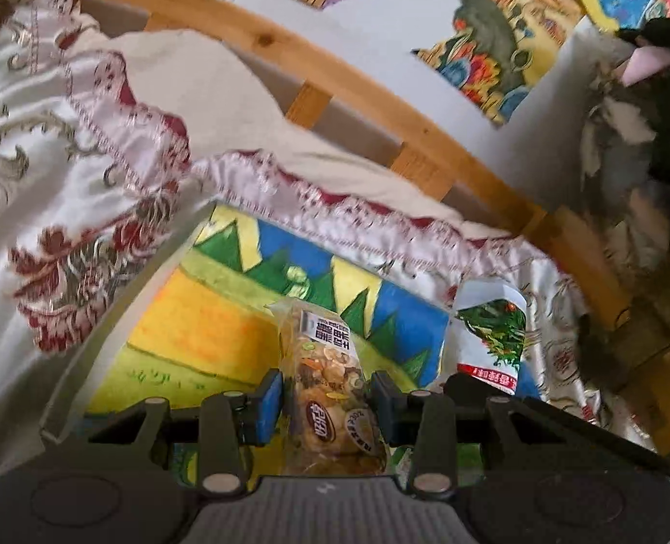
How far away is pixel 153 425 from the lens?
0.244ft

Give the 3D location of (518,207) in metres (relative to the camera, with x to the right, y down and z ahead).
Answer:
(0.370, -0.134, 0.651)

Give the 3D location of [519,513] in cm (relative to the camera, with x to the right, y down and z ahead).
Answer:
(3.1, 4.0, 4.4)

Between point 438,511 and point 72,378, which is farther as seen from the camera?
point 72,378

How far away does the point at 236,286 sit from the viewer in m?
0.270

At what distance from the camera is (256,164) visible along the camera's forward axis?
1.204ft

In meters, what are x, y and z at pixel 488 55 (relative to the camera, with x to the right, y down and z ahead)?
(0.279, -0.398, 0.526)

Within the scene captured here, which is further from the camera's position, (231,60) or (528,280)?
(528,280)

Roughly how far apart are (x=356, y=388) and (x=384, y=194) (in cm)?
39.0

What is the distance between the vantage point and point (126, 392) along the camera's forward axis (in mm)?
154

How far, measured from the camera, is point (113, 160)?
10.68 inches

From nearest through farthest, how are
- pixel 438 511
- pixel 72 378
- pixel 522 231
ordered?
1. pixel 438 511
2. pixel 72 378
3. pixel 522 231

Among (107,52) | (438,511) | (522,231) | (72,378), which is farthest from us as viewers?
(522,231)

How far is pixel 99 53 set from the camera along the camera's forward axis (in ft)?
0.832

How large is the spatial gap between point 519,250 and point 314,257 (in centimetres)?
38.7

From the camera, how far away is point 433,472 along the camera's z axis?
60 millimetres

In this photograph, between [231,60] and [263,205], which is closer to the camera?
[263,205]

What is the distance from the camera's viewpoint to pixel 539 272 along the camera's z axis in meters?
0.500

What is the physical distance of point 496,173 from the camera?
66.5cm

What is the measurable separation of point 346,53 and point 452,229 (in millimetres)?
330

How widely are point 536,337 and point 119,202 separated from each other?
1.663 ft

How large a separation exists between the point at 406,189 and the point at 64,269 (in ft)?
1.514

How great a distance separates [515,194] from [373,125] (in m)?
0.322
